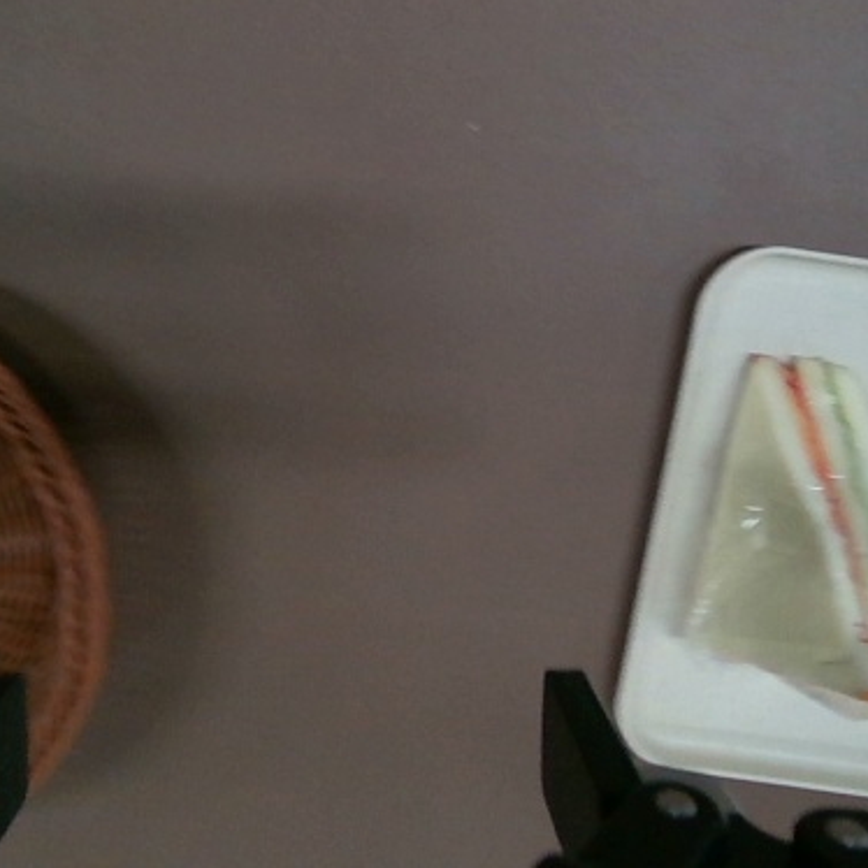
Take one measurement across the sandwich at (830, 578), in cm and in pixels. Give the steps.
Real size ≈ 14.3 cm
Opposite edges: (807, 687), (867, 406)
Size in pixels = √((867 − 807)² + (687 − 406)²) = 287 px
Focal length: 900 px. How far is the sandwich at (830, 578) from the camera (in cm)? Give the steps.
Distance from the camera = focal length × real size / size in pixels = 900 × 14.3 / 287 = 44.8 cm
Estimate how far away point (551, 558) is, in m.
0.44
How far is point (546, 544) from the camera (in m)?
0.44
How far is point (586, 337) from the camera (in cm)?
42.2
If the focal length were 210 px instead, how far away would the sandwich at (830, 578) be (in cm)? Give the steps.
Distance from the camera = focal length × real size / size in pixels = 210 × 14.3 / 287 = 10.5 cm
